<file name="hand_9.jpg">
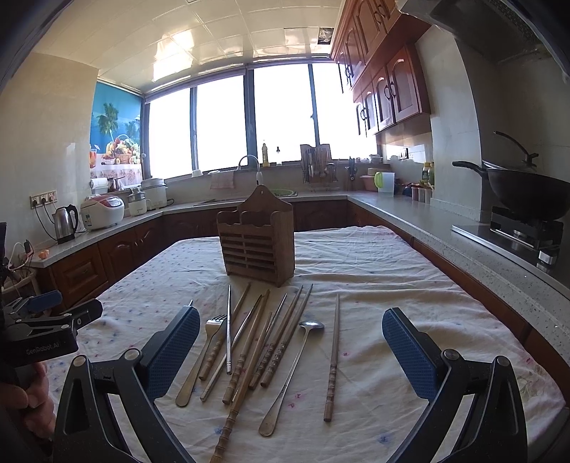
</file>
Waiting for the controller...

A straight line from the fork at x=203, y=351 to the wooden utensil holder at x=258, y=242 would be 218 millimeters long.
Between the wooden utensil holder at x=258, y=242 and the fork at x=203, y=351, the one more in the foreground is the fork.
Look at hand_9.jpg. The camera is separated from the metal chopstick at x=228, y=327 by 280 millimeters.
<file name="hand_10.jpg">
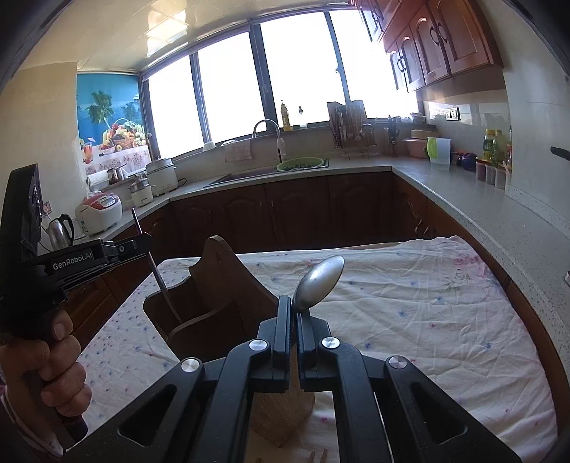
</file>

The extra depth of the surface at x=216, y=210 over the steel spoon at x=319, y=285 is 1216 millimeters.
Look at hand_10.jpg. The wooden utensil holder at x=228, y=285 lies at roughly 159 millimeters from the camera.
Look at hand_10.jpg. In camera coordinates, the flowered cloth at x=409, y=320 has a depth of 257 millimeters.
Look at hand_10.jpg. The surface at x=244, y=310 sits 158 millimeters from the camera.
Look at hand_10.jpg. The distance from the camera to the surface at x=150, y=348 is 279 millimeters.
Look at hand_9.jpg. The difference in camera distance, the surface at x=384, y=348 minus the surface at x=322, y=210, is -1265 millimeters.
